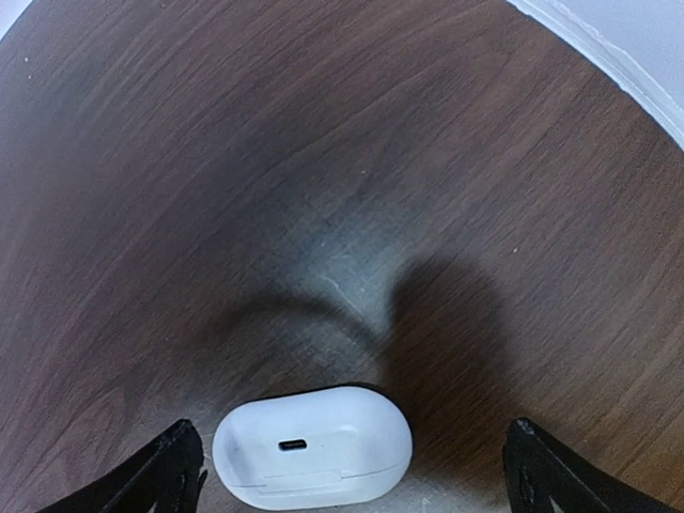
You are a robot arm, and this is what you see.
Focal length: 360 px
The camera's distance to the spot at pixel x=494, y=294 comes out to twelve centimetres.
As the crow flies, the spot at pixel x=67, y=24 to the spot at pixel x=497, y=425 is thirty-eight centimetres.
From the camera, the spot at pixel x=67, y=24 is more distant than the spot at pixel x=202, y=291 by six centimetres.
